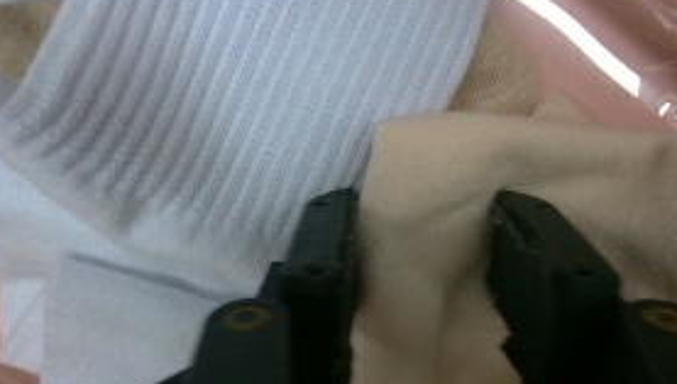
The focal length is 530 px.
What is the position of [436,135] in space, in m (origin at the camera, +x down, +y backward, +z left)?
(-0.009, -0.085, -0.016)

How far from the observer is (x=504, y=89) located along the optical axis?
10.9cm

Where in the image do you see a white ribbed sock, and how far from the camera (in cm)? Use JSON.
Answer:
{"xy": [255, 55], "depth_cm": 9.7}

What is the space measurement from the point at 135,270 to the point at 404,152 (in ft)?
0.191

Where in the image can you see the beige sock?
[597, 201]

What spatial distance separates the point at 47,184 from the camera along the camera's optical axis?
0.285ft

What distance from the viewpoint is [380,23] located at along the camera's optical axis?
0.098 meters

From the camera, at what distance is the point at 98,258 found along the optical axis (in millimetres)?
105

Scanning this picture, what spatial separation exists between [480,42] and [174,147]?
0.062 meters

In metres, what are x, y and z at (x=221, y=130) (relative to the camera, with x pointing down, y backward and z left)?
(-0.011, -0.098, 0.021)

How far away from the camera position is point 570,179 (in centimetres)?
8.9

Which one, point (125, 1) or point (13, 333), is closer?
point (125, 1)

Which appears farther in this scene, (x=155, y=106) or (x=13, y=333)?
(x=13, y=333)

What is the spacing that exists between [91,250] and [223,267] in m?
0.025

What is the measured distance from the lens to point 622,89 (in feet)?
0.383

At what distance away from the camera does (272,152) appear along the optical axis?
10.0cm

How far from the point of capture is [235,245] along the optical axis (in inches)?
4.00

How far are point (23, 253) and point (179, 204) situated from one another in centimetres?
3.6

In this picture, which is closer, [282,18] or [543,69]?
[282,18]
